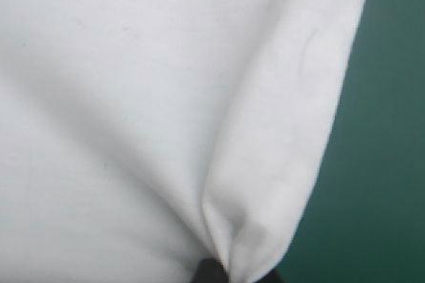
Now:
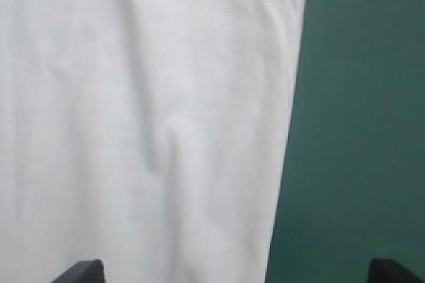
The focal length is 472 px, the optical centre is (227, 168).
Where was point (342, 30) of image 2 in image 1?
out of view
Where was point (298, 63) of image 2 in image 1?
out of view
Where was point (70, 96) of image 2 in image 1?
out of view
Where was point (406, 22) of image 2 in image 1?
out of view
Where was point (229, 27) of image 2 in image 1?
out of view
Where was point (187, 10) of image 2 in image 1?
out of view
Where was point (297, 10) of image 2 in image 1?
out of view
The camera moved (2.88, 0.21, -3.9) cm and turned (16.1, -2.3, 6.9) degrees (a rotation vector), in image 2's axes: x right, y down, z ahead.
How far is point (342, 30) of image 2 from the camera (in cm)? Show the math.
In image 1: out of view, so can't triangulate
Estimated depth ~ 25.0 cm
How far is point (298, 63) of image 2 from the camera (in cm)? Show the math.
In image 1: out of view, so can't triangulate
Estimated depth ~ 24.9 cm
